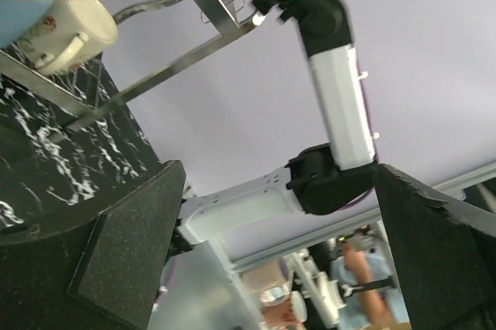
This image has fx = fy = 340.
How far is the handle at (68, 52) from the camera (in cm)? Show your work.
Real size: about 8.7 cm
Endpoints: (40, 73), (88, 39)
Size in the image = sqrt((88 - 40)^2 + (73 - 39)^2) = 59 px
Distance = focal length * real size / size in the image = 340 * 8.7 / 59 = 50.1 cm
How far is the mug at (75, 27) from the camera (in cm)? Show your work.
Real size: about 14.3 cm
Endpoints: (30, 61), (104, 7)
Size in the image = sqrt((104 - 30)^2 + (61 - 7)^2) = 92 px
Distance = focal length * real size / size in the image = 340 * 14.3 / 92 = 52.8 cm
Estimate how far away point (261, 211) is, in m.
0.522
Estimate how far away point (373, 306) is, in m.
1.615
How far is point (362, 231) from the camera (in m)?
1.146
